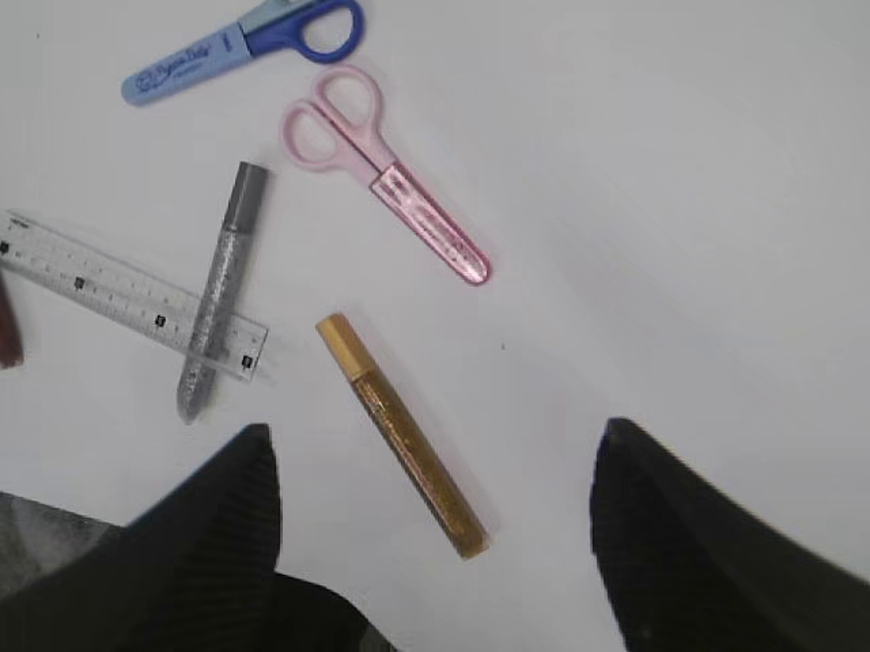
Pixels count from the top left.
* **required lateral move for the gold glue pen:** Left.
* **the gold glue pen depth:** 12 in.
